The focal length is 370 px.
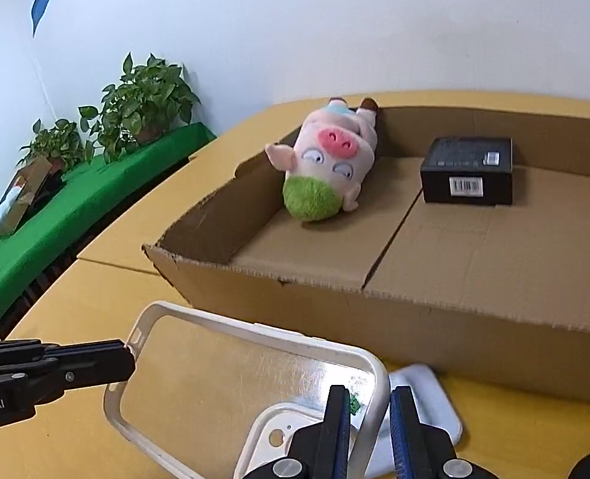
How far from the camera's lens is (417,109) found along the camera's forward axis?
0.455 metres

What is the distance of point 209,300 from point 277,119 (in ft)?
2.411

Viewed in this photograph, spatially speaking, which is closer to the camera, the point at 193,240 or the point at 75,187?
the point at 193,240

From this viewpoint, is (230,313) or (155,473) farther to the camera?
(230,313)

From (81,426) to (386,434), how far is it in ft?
0.951

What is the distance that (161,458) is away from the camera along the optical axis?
0.504 ft

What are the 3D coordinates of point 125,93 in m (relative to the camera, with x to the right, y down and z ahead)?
(-0.635, -0.548, 1.190)

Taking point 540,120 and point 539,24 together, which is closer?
point 540,120

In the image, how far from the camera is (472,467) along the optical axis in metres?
0.064

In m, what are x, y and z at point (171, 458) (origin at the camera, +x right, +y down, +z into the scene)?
(-0.066, 0.102, 0.152)

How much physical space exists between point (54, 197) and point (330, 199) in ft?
4.707

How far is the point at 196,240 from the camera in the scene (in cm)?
38.3

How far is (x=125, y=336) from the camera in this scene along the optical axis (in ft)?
1.235

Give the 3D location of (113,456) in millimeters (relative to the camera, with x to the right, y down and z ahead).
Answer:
(-163, 170, 247)

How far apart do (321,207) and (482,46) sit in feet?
2.281

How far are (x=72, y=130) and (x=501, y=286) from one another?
7.456 ft

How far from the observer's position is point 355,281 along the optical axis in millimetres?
321

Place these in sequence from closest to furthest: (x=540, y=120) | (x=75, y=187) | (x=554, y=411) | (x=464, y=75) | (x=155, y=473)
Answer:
(x=554, y=411), (x=155, y=473), (x=540, y=120), (x=464, y=75), (x=75, y=187)

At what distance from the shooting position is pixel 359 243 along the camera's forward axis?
1.204ft

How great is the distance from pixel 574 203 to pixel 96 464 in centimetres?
53.9

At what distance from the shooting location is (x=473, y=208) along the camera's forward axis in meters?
0.365

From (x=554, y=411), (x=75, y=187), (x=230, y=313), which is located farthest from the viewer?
(x=75, y=187)

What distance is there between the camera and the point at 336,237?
38.5cm
